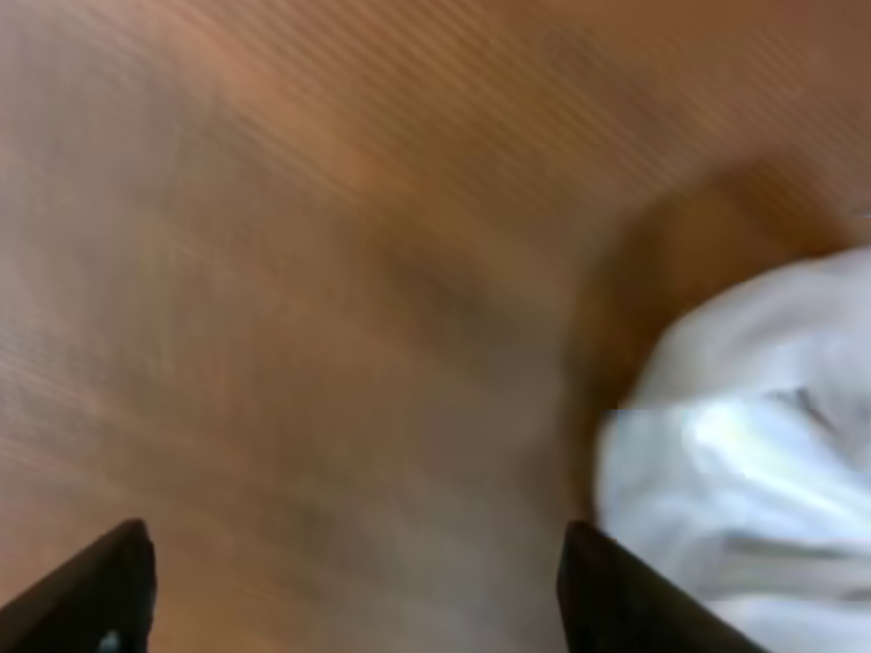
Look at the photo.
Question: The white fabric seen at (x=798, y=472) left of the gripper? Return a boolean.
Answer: false

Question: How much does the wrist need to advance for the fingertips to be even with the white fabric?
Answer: 5.9 centimetres

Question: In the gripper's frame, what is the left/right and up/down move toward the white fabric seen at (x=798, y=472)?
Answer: right by 11.1 centimetres, down by 3.3 centimetres

